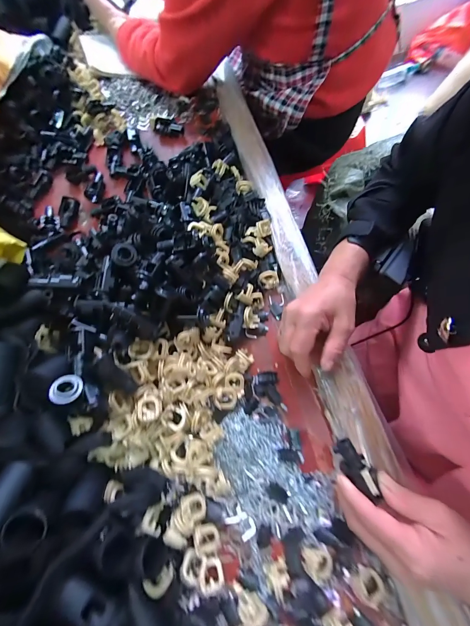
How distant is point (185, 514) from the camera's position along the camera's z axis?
10.83 inches

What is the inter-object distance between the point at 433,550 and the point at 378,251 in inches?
10.98

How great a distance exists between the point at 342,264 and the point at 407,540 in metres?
0.25

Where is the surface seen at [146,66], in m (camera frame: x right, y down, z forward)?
(-0.171, -0.477, 0.543)

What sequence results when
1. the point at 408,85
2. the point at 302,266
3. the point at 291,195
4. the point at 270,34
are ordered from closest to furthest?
the point at 302,266 < the point at 270,34 < the point at 291,195 < the point at 408,85

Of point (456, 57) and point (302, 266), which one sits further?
point (456, 57)

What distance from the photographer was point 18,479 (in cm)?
24.6

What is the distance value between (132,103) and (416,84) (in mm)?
1584

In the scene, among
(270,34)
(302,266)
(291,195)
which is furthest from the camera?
(291,195)

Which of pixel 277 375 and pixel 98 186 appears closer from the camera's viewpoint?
pixel 277 375

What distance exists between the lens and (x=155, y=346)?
1.046ft

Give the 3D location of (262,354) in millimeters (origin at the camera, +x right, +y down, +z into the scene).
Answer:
(34, 51, 350)

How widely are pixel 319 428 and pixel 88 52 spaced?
2.726 ft

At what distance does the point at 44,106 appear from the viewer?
534 millimetres

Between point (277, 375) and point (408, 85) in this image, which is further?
point (408, 85)

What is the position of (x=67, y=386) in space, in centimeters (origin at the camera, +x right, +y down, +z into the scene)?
(-15.8, 6.9, 26.4)

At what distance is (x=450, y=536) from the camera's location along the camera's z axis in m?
0.21

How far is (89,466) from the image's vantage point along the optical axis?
291mm

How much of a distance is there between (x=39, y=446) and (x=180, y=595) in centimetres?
19.4

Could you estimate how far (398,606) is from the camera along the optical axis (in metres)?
0.25

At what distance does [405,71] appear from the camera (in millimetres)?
1385

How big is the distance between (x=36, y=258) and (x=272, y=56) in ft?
1.67

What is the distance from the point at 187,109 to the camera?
21.22 inches
